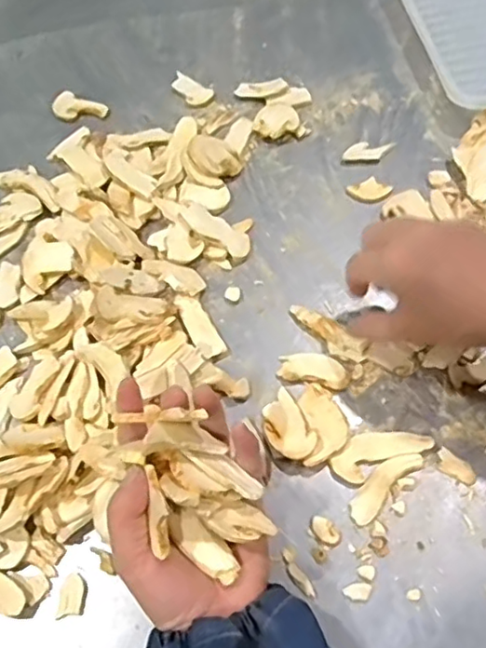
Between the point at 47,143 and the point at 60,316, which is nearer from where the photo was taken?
the point at 60,316

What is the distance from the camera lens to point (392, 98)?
57.9 cm

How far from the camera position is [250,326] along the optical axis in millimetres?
459

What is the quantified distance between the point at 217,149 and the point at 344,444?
0.280 m

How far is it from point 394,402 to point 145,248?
0.226 meters

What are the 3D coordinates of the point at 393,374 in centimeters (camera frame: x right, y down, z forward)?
(10.7, 3.6, 42.9)

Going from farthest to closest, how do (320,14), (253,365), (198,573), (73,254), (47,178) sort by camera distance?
1. (320,14)
2. (47,178)
3. (73,254)
4. (253,365)
5. (198,573)

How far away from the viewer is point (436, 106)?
0.569 m

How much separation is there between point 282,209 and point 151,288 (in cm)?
13.3

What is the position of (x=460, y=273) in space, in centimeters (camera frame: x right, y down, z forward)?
(12.4, -2.9, 34.7)

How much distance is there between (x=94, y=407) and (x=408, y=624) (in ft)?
0.780

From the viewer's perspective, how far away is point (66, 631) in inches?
13.96

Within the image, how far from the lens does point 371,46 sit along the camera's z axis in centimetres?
62.3

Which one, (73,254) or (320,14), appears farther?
(320,14)

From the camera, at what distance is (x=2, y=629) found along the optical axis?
35.7 cm

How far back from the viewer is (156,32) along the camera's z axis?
653mm

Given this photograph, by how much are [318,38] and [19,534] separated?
0.535 metres

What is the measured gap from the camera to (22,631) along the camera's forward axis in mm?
355

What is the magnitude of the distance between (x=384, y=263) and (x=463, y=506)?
162mm

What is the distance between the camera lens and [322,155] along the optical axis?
547 millimetres

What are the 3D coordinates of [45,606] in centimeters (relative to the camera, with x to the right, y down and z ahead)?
(-12.0, 17.1, 36.3)

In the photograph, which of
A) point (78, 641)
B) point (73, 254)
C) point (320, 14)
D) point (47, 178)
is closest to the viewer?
point (78, 641)

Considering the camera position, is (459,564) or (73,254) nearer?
(459,564)
